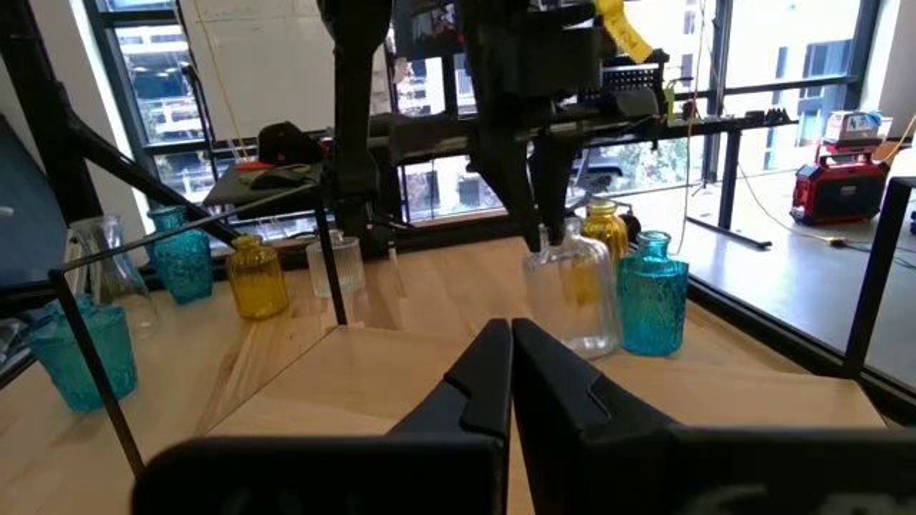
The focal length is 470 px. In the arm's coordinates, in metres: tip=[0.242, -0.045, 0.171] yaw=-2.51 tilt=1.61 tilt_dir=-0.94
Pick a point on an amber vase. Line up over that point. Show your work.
Amber vase: pixel (606, 228)
Going straight down, the gripper lands: below the picture
Error right in the picture ≈ 0.137 m
Error up in the picture ≈ 0.416 m
Picture right, in the arm's axes = (cos(yaw), sin(yaw)) = (cos(-2.51), sin(-2.51)) = (-0.807, -0.590)
Picture up, in the arm's axes = (-sin(yaw), cos(yaw)) = (0.590, -0.807)
Move = error right · picture right + error up · picture up = 0.137 · (-0.807, -0.590) + 0.416 · (0.590, -0.807) = (0.135, -0.417) m
Goal = tip + move = (0.242, -0.045) + (0.135, -0.417) = (0.377, -0.462) m
Length of the move = √(0.135² + (-0.417)²) = 0.438 m
Lined up before the move (within 0.02 m)? 0.438 ≥ 0.02, so no
